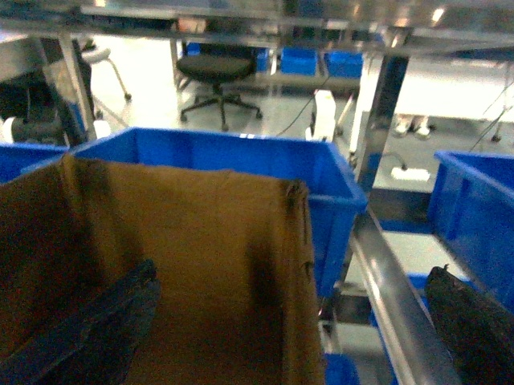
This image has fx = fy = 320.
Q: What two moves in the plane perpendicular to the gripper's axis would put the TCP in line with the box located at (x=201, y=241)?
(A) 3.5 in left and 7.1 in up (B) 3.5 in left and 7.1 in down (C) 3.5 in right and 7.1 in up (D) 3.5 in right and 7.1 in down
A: B
